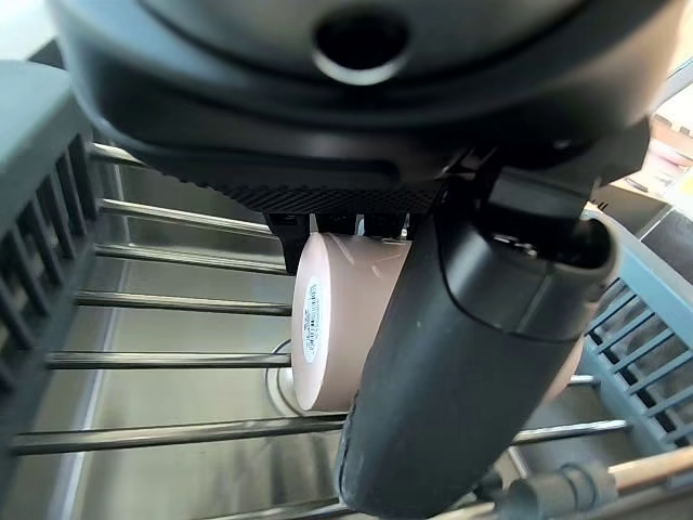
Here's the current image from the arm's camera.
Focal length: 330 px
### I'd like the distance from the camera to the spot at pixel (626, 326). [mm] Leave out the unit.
236

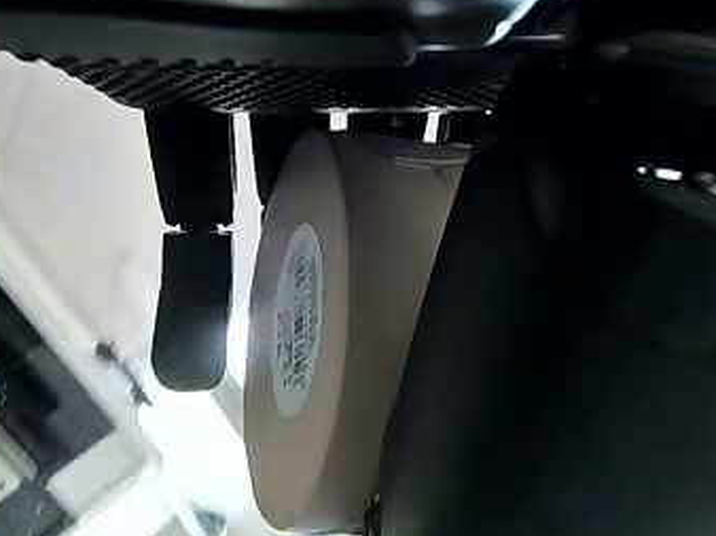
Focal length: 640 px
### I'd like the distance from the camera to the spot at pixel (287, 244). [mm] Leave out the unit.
106

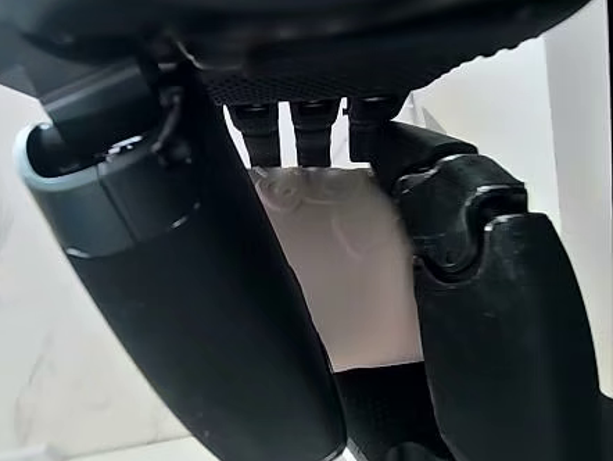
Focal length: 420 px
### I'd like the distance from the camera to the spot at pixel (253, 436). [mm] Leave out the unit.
89

